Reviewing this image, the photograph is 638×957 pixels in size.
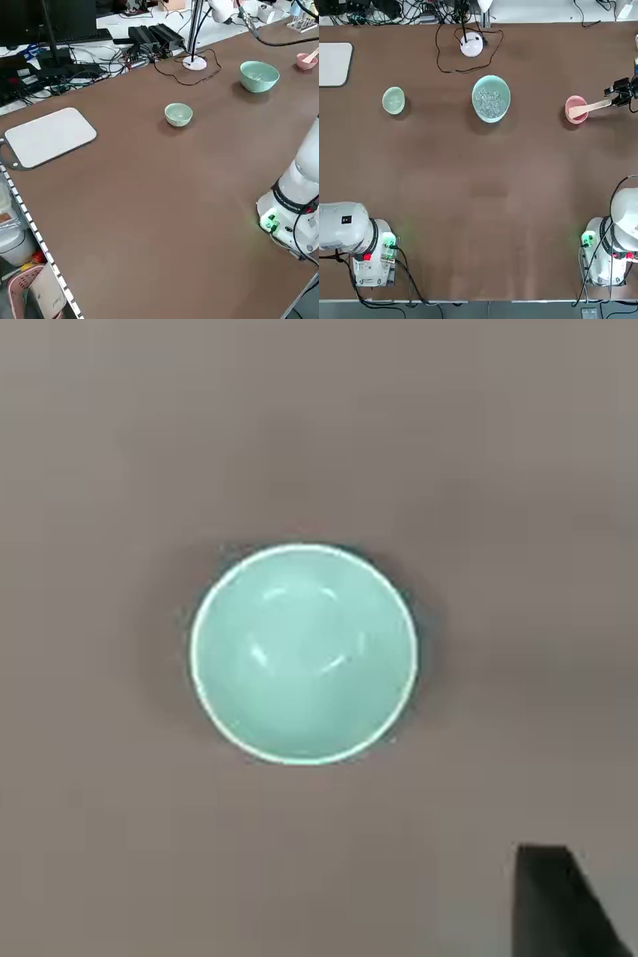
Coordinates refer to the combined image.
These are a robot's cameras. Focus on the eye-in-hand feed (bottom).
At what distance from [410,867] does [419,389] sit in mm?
284

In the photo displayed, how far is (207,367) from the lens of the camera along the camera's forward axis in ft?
1.951

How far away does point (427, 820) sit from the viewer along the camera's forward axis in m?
0.655

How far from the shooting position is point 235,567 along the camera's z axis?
0.588 m

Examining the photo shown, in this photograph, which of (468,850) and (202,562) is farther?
(468,850)

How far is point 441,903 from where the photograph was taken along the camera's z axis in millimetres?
666

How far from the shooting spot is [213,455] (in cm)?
60.5

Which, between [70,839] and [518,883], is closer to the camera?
[518,883]

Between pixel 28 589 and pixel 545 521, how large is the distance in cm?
30.3

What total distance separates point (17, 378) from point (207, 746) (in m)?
0.242

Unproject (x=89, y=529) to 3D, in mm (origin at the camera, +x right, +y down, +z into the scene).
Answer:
(-134, -64, 612)

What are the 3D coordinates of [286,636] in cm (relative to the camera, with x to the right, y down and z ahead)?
(-1.9, -0.2, 61.9)

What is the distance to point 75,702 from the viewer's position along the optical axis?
0.634m

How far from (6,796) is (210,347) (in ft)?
0.960

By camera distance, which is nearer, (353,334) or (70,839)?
(353,334)

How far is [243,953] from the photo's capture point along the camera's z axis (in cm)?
66.9

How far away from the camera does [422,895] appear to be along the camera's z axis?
66.5 centimetres
